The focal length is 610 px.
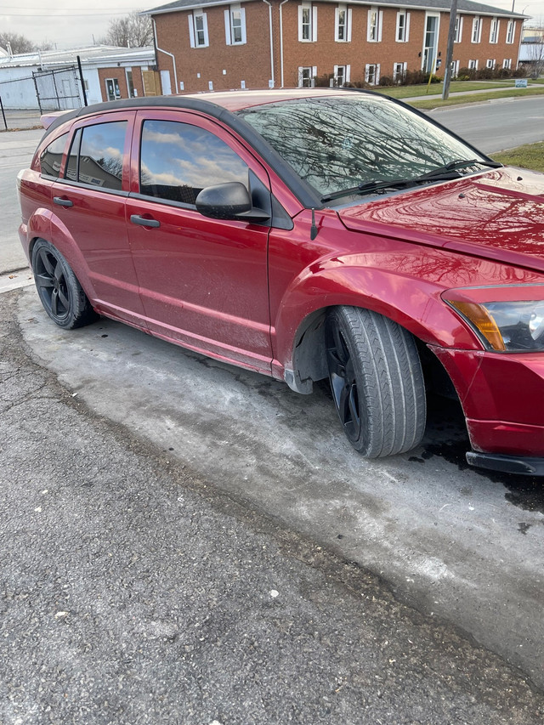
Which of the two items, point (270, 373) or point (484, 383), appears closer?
point (484, 383)

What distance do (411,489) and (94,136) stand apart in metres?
3.09

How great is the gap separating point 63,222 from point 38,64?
5426 cm

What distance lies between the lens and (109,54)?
1921 inches

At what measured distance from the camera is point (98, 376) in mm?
4156

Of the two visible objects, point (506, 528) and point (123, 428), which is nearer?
point (506, 528)

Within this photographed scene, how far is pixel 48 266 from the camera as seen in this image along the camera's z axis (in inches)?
191

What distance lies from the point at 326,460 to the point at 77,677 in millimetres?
1536

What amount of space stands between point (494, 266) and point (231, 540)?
1.53m

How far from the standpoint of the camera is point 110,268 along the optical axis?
162 inches

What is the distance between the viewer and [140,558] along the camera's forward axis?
2473mm

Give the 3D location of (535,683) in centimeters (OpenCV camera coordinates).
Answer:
(82, 99, 188)

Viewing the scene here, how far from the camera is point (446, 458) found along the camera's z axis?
3043 millimetres

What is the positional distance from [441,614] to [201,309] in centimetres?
210

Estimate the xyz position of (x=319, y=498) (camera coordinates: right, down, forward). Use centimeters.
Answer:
(22, 63, 279)

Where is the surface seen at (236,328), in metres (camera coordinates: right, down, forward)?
(-0.20, -0.19, 3.37)

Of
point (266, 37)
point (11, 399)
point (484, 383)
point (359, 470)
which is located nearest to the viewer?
point (484, 383)

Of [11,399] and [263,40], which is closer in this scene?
[11,399]

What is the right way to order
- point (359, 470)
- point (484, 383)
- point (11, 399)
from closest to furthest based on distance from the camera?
1. point (484, 383)
2. point (359, 470)
3. point (11, 399)

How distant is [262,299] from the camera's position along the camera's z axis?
3137 millimetres

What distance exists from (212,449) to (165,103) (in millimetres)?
2039

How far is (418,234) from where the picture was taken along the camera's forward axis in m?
2.52

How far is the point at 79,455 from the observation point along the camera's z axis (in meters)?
3.24
